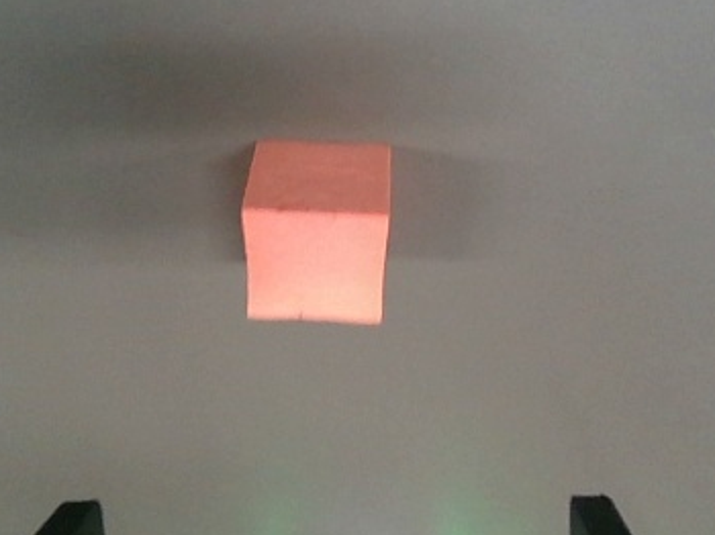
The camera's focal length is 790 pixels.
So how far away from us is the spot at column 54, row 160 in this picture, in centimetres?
Around 38.0 centimetres
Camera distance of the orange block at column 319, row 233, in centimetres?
Around 33.2 centimetres
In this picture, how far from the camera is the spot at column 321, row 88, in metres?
Around 0.350 metres
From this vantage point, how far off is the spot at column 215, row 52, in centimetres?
Around 34.0 centimetres
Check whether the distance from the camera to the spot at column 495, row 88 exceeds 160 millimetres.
Yes
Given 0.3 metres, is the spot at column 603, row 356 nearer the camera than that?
No
